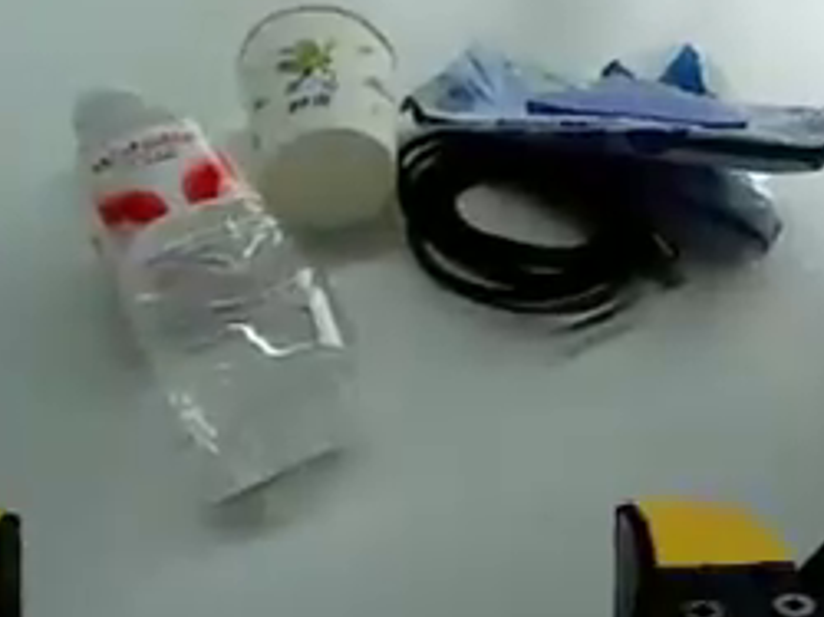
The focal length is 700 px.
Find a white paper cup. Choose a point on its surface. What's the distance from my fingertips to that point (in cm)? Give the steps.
Where the fingertips would meet: at (305, 479), depth ~ 12.4 cm
White paper cup: at (314, 67), depth ~ 27.2 cm
Forward = object depth - fingertip depth = 27.2 - 12.4 = 14.8 cm
Right of the fingertips ~ 0.1 cm
Down from the fingertips ~ -10.7 cm
Distance = sqrt(forward**2 + right**2 + down**2) = sqrt(14.8**2 + 0.1**2 + (-10.7)**2) = 18.3 cm
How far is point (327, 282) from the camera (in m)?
0.265
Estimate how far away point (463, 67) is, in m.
0.354
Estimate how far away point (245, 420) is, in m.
0.194
